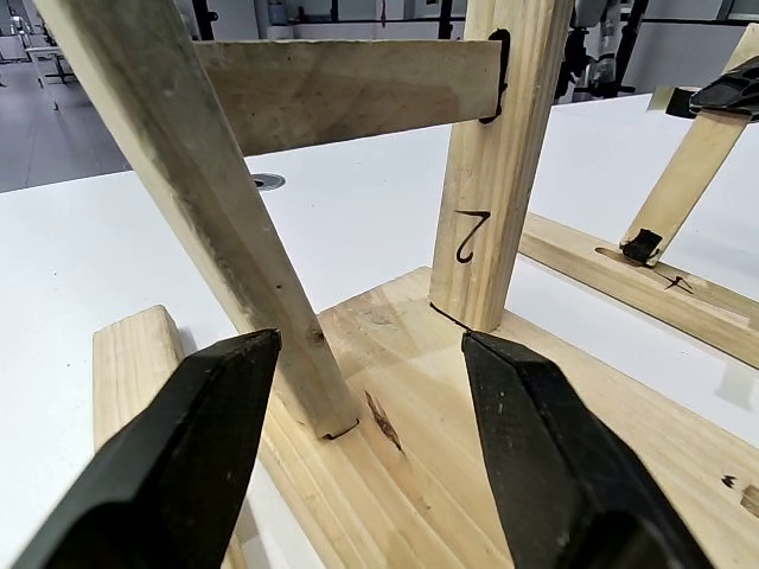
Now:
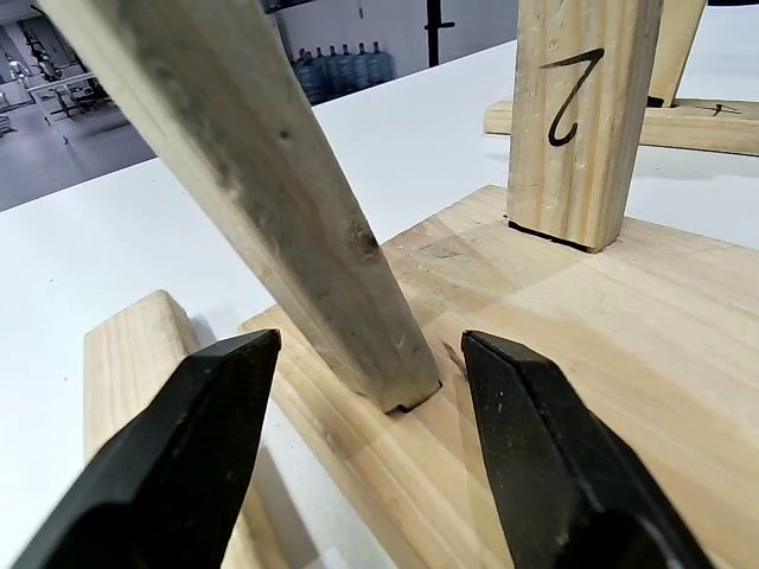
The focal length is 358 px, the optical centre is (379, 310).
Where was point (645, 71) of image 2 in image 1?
[516, 229]
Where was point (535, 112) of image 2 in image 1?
[449, 236]
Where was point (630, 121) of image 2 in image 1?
[504, 258]
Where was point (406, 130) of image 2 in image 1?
[385, 190]
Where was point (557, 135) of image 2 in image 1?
[461, 256]
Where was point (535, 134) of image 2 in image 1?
[449, 250]
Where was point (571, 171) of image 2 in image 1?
[468, 280]
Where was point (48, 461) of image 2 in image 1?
[50, 430]
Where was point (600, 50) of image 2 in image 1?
[488, 213]
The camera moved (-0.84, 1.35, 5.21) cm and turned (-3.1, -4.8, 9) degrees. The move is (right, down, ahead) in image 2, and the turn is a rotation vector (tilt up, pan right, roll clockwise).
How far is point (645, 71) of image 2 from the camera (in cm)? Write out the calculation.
Same point in image 1: (516, 229)
Lens distortion: small
Corrected for the turn = (516, 229) rotated by (3.1, 4.8, -9) degrees = (537, 181)
Disparity in y = 181 - 71 = 110 px
Pixels from centre = 181 - 310 = -129 px
Depth = (focal length * move down - pixels from centre * move ahead) / disparity = (358 * 1.35 - (-129) * 5.21) / 110 = (483.3 - (-672.09)) / 110 = 1155.39 / 110 = 10.5 cm
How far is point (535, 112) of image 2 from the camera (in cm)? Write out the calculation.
Same point in image 1: (449, 236)
Lens distortion: small
Corrected for the turn = (449, 236) rotated by (3.1, 4.8, -9) degrees = (467, 201)
Disparity in y = 201 - 112 = 89 px
Pixels from centre = 201 - 310 = -109 px
Depth = (focal length * move down - pixels from centre * move ahead) / disparity = (358 * 1.35 - (-109) * 5.21) / 89 = (483.3 - (-567.89)) / 89 = 1051.19 / 89 = 11.8 cm
